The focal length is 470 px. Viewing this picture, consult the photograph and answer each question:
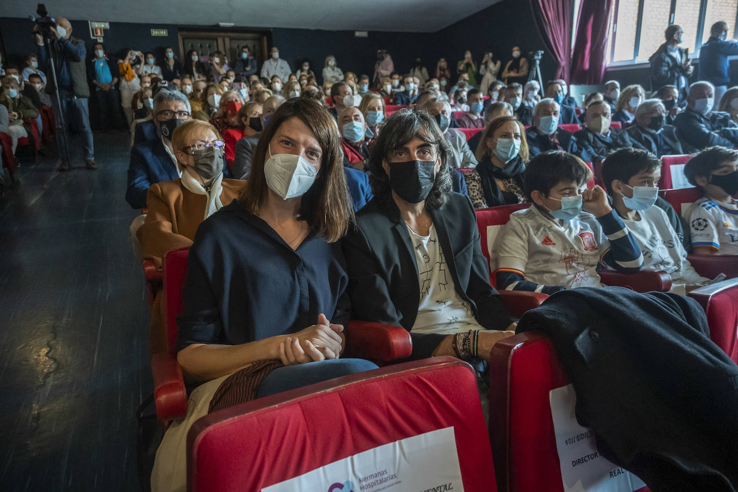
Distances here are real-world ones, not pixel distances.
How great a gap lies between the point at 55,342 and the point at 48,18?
5092mm

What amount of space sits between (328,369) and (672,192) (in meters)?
2.31

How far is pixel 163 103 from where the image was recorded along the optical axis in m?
2.85

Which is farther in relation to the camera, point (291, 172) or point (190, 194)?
point (190, 194)

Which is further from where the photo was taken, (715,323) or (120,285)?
(120,285)

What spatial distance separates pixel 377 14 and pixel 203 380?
13.6m

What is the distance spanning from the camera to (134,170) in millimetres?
2688

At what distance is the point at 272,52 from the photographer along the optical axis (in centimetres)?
1343

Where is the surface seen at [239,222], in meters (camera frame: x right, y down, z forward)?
(-0.35, -0.07, 1.30)

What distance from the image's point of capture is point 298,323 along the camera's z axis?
1323 mm

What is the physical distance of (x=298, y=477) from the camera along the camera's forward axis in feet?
2.31

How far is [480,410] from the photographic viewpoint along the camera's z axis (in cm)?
86

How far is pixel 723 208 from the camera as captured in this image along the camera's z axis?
7.98ft

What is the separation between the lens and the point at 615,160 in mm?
2217

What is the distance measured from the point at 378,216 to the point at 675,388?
92 centimetres

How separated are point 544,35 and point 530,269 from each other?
1008 centimetres

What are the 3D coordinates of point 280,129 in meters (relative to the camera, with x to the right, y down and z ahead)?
(-0.26, -0.34, 1.39)

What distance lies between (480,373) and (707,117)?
15.5ft

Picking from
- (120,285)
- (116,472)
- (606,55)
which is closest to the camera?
(116,472)

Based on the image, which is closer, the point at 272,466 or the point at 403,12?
the point at 272,466

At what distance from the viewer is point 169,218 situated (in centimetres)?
200

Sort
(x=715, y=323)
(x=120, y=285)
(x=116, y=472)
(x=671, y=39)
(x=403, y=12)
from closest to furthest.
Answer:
(x=715, y=323) < (x=116, y=472) < (x=120, y=285) < (x=671, y=39) < (x=403, y=12)

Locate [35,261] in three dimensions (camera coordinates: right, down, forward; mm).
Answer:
(-2498, 119, 3557)
